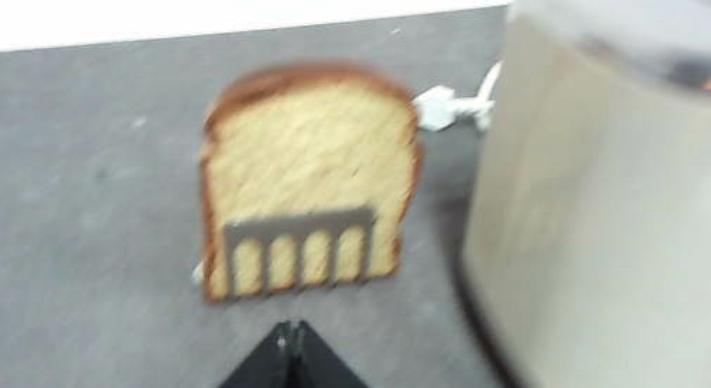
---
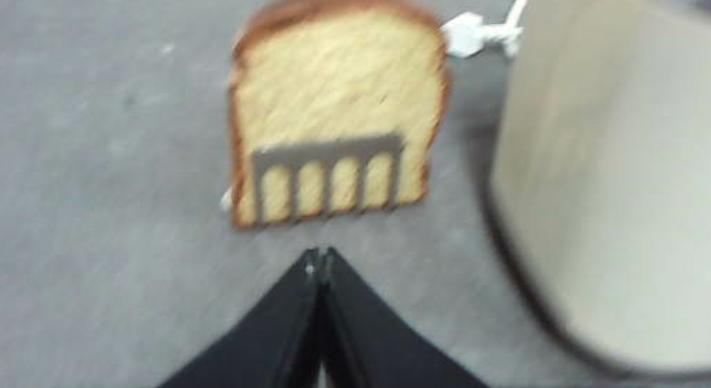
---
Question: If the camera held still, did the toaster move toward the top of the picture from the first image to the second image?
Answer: yes

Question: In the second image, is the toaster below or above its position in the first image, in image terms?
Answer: above

